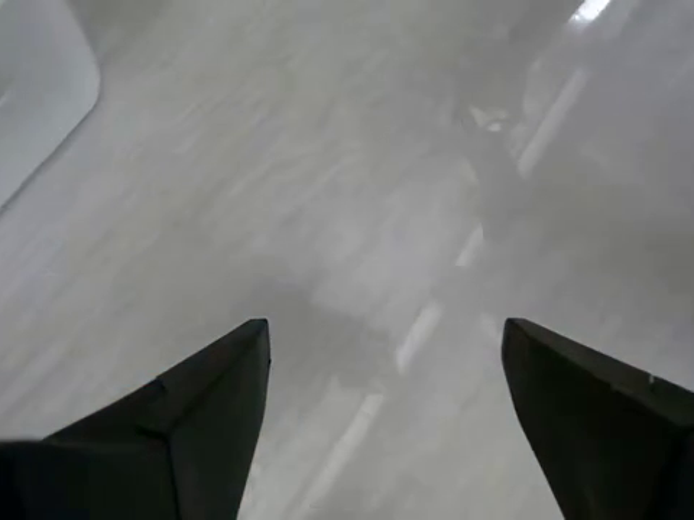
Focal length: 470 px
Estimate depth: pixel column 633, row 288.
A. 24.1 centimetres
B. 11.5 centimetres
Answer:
A
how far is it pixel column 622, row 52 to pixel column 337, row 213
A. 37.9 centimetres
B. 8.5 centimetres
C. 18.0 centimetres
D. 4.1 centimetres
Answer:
C
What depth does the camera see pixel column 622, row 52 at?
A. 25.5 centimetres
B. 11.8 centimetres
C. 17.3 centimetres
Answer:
A
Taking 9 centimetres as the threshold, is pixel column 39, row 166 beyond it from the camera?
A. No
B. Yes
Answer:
B
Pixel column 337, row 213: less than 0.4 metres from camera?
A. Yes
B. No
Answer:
A
